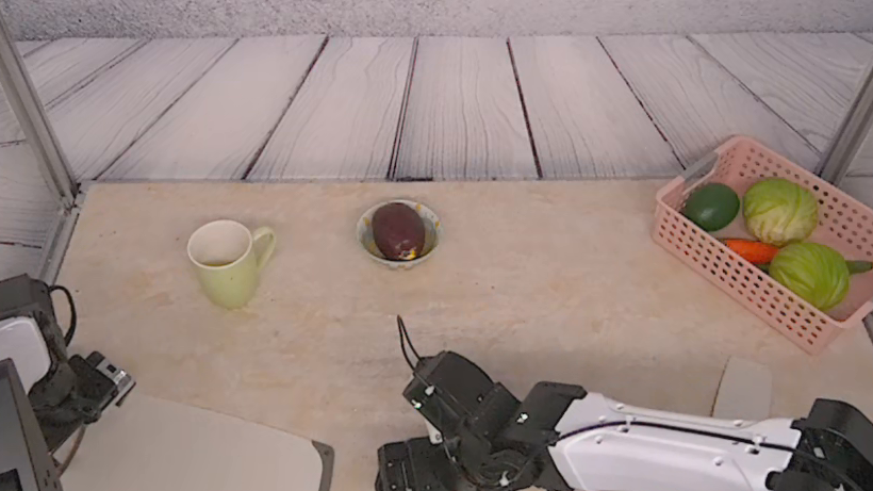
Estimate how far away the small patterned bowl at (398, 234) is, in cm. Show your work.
Edges: (357, 234), (440, 234)
Physical size ≈ 11.6 cm
Size in pixels = 440 - 357 = 83 px
Focal length ≈ 800 px
Distance = focal length * physical size / size in pixels = 800 * 11.6 / 83 = 111.8 cm
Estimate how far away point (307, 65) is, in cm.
111.5
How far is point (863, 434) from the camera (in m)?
0.497
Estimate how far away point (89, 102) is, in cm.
116.1
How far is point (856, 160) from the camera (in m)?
1.206
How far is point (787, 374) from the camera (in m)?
1.019
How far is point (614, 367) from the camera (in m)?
1.027
